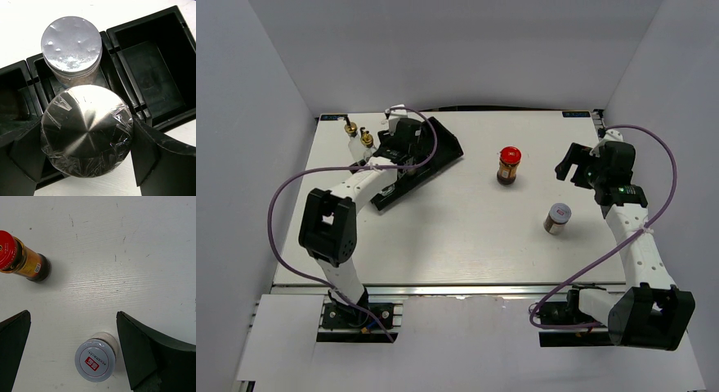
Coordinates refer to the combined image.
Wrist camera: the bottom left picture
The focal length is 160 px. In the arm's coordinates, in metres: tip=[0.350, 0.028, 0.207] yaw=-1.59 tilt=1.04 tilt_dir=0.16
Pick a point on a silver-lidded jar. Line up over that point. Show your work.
Silver-lidded jar: pixel (95, 361)
Going straight down, the gripper lands at: (104, 315)
Offset right in the image ~ 0.000 m
Offset up in the image ~ -0.069 m
Image right, in the arm's axes = (cos(yaw), sin(yaw)) = (cos(-1.59), sin(-1.59)) = (-0.019, -1.000)
Image up, in the arm's axes = (-sin(yaw), cos(yaw)) = (1.000, -0.019)
Move = offset right * image right + offset up * image up = 0.000 * (-0.019, -1.000) + (-0.069) * (1.000, -0.019) = (-0.069, 0.001) m
Goal = tip + move = (0.350, 0.028) + (-0.069, 0.001) = (0.281, 0.029) m
Length of the move = sqrt((-0.069)**2 + 0.001**2) = 0.069 m
Already lined up (within 0.02 m)? 0.069 >= 0.02, so no
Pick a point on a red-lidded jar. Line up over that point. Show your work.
Red-lidded jar: pixel (0, 250)
Going straight down, the gripper lands at: (104, 315)
Offset right in the image ~ -0.142 m
Offset up in the image ~ 0.102 m
Image right, in the arm's axes = (cos(yaw), sin(yaw)) = (cos(-1.59), sin(-1.59)) = (-0.019, -1.000)
Image up, in the arm's axes = (-sin(yaw), cos(yaw)) = (1.000, -0.019)
Move = offset right * image right + offset up * image up = -0.142 * (-0.019, -1.000) + 0.102 * (1.000, -0.019) = (0.105, 0.140) m
Goal = tip + move = (0.350, 0.028) + (0.105, 0.140) = (0.455, 0.168) m
Length of the move = sqrt(0.105**2 + 0.140**2) = 0.175 m
Already lined up (within 0.02 m)? 0.175 >= 0.02, so no
